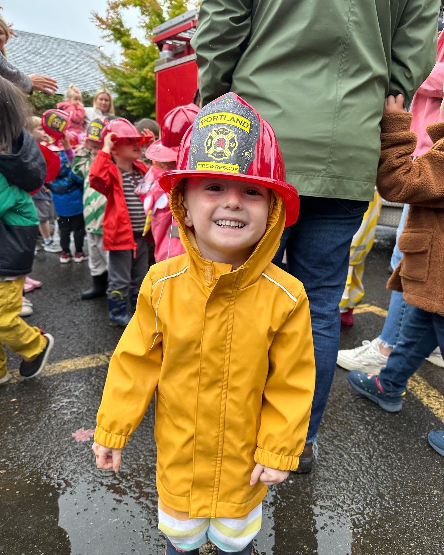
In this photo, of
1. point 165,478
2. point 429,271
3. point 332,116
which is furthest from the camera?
point 429,271

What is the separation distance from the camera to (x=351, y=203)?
1708mm

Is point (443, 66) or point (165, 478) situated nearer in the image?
point (165, 478)

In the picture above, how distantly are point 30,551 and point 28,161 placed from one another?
6.64ft

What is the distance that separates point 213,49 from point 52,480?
204 cm

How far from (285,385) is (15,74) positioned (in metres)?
3.06

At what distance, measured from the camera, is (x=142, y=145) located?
4.02m

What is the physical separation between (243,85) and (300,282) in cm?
88

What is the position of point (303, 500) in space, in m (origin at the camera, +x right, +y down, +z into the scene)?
(0.37, 1.02, 1.83)

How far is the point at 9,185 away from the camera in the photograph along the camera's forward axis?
2471mm

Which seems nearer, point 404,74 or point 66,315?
point 404,74

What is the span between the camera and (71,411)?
240cm

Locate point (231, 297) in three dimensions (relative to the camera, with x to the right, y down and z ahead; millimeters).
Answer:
(27, 58, 1169)

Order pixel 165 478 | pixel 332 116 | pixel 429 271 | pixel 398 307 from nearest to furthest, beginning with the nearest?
pixel 165 478
pixel 332 116
pixel 429 271
pixel 398 307

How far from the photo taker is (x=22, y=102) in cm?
240

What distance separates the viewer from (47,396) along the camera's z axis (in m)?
2.55

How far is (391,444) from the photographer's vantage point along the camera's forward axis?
2205mm

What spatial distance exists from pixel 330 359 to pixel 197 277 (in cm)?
92

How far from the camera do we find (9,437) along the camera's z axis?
2.17 meters

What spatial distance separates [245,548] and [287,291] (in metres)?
0.90

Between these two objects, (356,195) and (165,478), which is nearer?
(165,478)

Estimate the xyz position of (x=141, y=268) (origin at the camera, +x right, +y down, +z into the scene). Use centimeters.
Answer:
(-80, -9, 400)

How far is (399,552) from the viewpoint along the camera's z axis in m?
1.60
